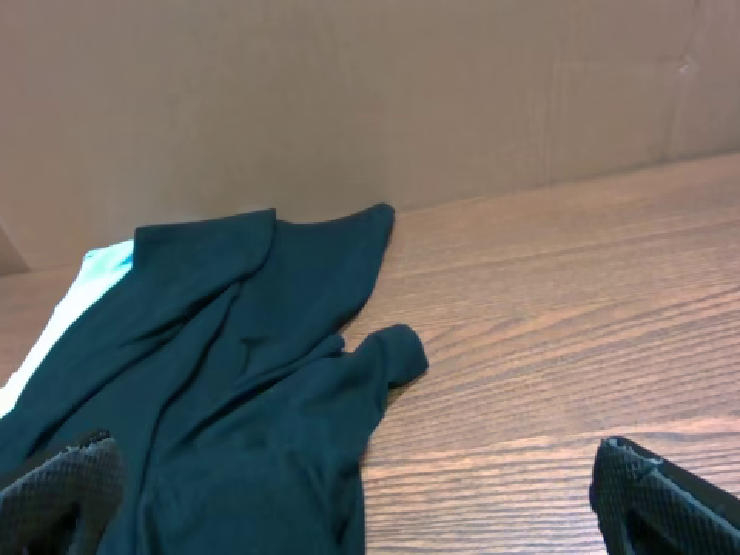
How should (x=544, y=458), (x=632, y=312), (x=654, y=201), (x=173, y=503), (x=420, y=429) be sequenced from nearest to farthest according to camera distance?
(x=173, y=503) → (x=544, y=458) → (x=420, y=429) → (x=632, y=312) → (x=654, y=201)

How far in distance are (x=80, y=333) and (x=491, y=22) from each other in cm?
47.6

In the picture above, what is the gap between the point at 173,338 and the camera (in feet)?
1.27

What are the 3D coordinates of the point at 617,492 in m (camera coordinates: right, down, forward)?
(0.043, 0.038, 0.088)

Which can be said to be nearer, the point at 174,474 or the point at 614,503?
the point at 614,503

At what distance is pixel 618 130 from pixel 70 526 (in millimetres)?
631

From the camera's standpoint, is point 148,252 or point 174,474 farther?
point 148,252

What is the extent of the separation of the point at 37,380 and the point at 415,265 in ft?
1.05

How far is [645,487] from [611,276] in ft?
1.21

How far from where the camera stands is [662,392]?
301mm

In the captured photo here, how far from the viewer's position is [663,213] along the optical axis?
0.49m

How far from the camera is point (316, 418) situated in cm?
29.8

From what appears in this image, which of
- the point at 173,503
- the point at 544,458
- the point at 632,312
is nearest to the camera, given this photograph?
the point at 173,503

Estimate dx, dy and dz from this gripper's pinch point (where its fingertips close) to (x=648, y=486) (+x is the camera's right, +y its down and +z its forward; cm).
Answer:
(4.7, -0.1, -1.6)

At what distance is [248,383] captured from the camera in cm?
32.9

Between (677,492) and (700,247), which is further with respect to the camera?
(700,247)

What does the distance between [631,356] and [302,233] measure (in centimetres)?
33.8

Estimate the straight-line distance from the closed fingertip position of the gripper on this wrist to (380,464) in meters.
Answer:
0.21

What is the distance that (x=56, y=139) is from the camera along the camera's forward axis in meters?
0.54

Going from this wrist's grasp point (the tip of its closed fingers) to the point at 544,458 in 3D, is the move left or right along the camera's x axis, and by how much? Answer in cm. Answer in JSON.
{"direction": "right", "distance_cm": 9.9}

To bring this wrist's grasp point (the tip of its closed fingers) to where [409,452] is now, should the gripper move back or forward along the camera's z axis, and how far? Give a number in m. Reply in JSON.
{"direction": "forward", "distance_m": 0.198}

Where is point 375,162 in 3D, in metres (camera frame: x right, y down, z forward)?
(0.006, -0.132, 0.578)

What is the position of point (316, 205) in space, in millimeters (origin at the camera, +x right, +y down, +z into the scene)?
(-64, -86, 604)

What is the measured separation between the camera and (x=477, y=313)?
15.70 inches

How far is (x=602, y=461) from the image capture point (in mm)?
94

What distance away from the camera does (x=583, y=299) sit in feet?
1.29

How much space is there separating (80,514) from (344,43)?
506mm
